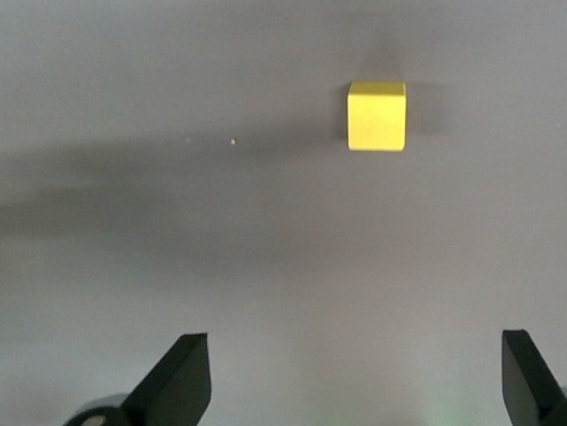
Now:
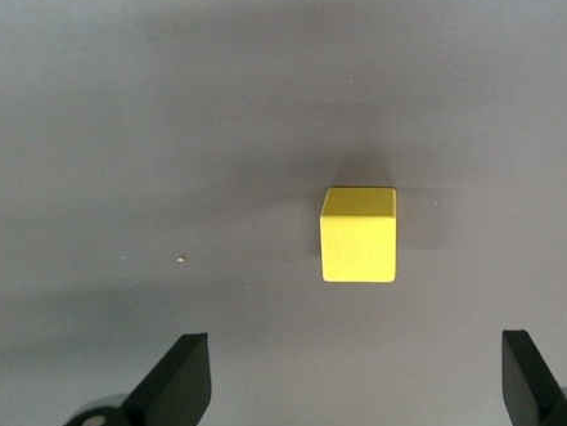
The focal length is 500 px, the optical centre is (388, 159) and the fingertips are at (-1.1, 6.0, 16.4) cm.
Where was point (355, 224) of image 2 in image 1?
[375, 101]
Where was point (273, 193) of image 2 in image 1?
[307, 84]
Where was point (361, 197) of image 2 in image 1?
[379, 84]
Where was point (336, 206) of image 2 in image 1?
[359, 89]
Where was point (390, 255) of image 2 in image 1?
[400, 128]
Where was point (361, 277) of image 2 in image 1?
[378, 146]
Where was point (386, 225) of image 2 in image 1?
[398, 102]
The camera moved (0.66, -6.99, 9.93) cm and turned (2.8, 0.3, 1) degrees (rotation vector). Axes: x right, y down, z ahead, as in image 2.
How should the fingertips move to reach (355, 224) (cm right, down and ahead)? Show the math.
In image 1: (375, 101)
Lens distortion: small
Without the rotation = (375, 101) rotated by (-2.8, -0.3, -1) degrees = (372, 126)
Parallax in y = 126 - 224 = -98 px
Pixels from centre = 126 - 159 = -33 px
Depth = (focal length · move down - pixels from centre · move ahead) / parallax = (500 · (-6.99) - (-33) · 9.93) / (-98) = (-3495 - (-327.69)) / (-98) = -3167.31 / (-98) = 32.3 cm
Right of the camera = (x - centre x) · depth / focal length = (355 - 388) · 32.3 / 500 = -2.1 cm
Down from the camera = (y - centre y) · depth / focal length = (224 - 159) · 32.3 / 500 = 4.2 cm
Offset = (right, down, depth) - fingertips = (-2.1, 4.2, 32.3) - (-1.1, 6.0, 16.4) = (-1.0, -1.8, 15.9) cm
If I closed now, would that point be between the fingertips? no
